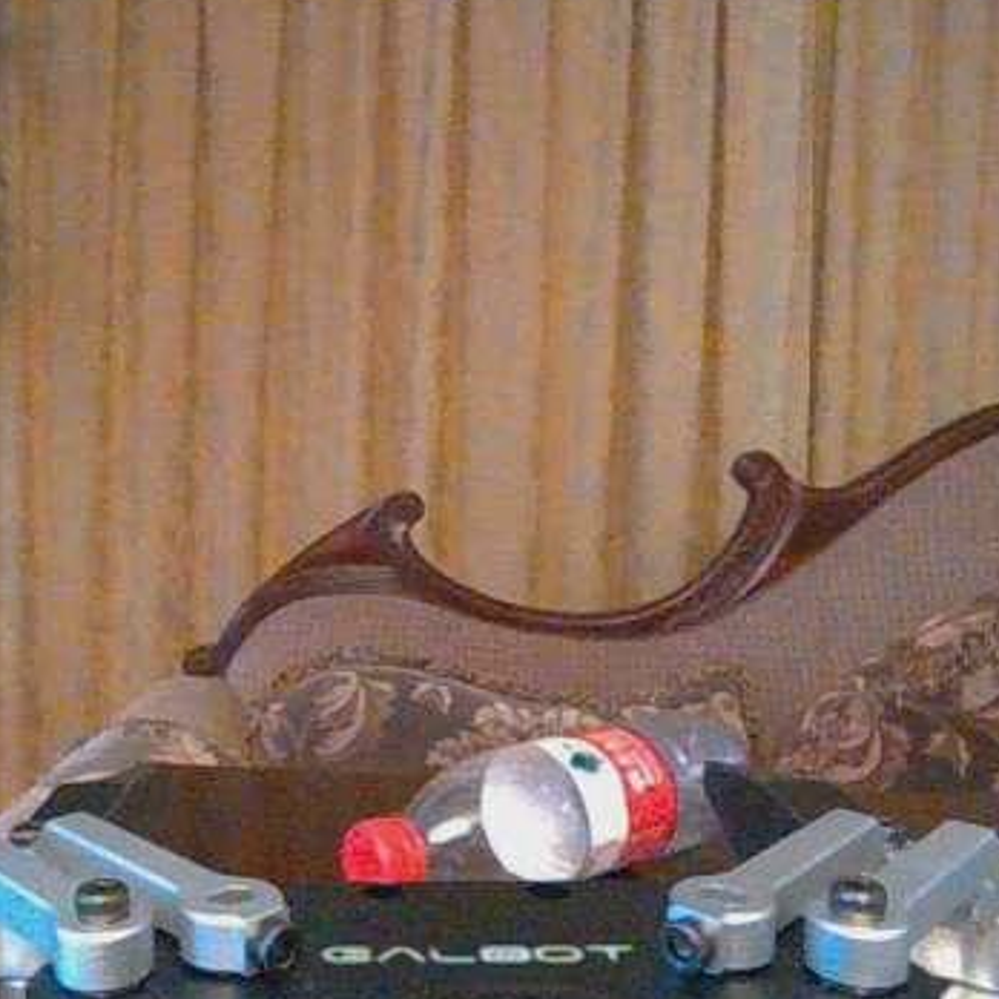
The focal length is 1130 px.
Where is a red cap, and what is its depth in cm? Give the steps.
Position in the image: (383, 851)
Edges: (343, 849), (426, 849)
Size in the image = 426 − 343 = 83 px
True size ≈ 3.2 cm
Depth = focal length × true size ÷ size in the image = 1130 × 3.2 ÷ 83 = 43.6 cm
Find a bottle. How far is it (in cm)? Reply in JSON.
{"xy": [592, 802], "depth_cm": 46.2}
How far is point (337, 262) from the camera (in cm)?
228.1
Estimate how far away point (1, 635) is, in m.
2.347
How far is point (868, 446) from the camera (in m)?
2.274
